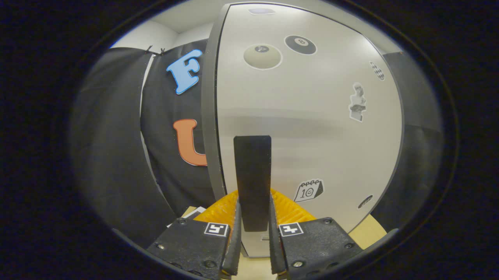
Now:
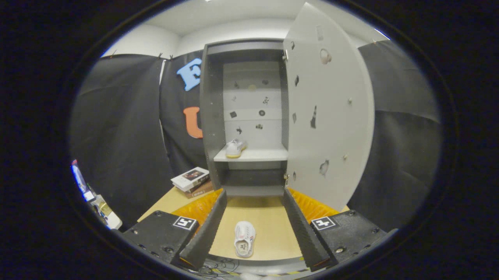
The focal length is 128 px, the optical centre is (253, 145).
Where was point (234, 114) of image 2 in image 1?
hidden
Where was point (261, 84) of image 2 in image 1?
hidden
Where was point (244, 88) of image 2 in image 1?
hidden
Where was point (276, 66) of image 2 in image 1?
hidden
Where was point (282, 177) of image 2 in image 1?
hidden
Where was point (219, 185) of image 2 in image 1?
hidden
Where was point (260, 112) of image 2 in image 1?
hidden
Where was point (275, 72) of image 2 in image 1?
hidden
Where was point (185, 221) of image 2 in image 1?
on the gripper
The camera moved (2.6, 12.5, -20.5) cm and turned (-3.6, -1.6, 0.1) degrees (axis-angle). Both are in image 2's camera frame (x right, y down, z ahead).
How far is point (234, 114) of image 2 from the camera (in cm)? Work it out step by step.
Match in image 1: hidden, so can't triangulate
Estimated depth ≈ 74.3 cm
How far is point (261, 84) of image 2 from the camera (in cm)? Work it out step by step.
Match in image 1: hidden, so can't triangulate
Estimated depth ≈ 68.9 cm
